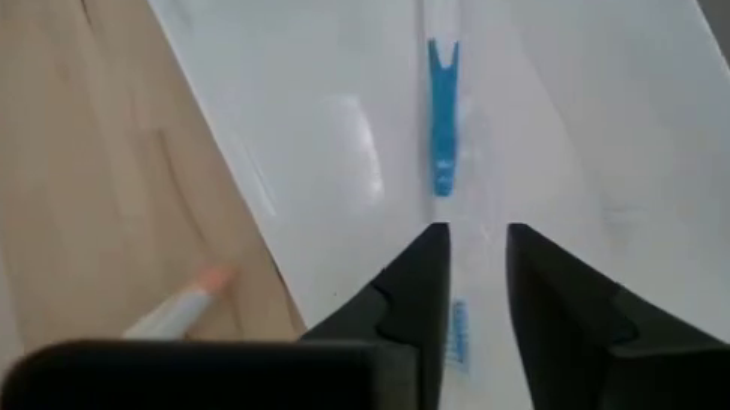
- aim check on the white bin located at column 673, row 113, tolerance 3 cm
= No
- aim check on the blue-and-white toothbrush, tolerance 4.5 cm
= Yes
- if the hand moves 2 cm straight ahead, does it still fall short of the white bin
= Yes
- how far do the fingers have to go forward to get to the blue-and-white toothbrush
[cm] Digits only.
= 10.2
